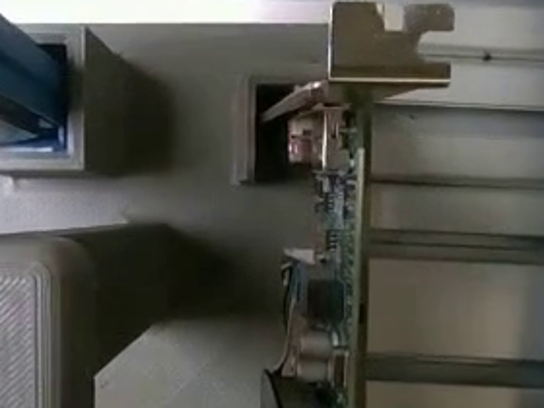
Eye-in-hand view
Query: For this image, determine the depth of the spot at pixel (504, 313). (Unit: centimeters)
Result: 24.2
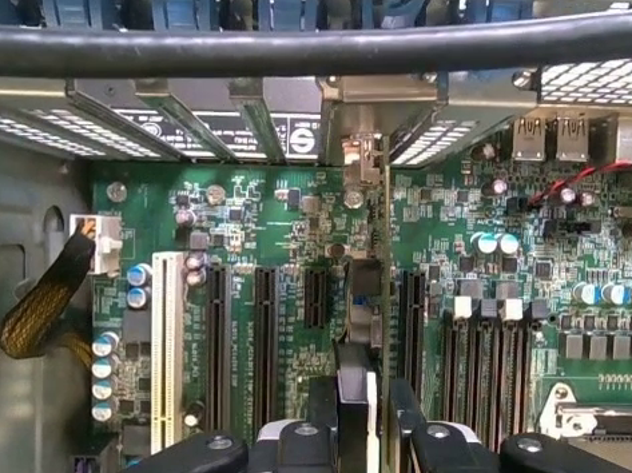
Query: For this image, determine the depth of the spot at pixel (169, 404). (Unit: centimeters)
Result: 21.2
